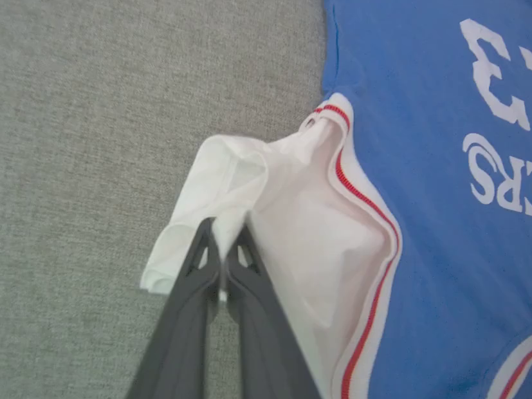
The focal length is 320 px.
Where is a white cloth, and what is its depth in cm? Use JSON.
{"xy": [309, 242], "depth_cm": 13.0}
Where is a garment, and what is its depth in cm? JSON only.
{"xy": [501, 154], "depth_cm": 19.1}
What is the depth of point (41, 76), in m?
0.125
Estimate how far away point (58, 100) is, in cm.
12.4
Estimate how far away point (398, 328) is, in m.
0.148
